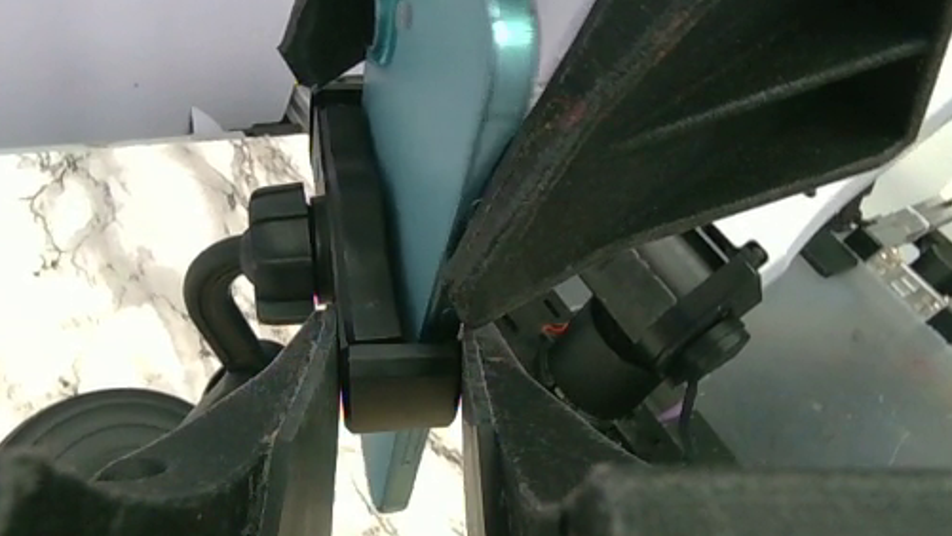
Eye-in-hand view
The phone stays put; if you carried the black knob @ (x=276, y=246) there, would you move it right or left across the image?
right

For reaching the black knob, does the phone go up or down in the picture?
down

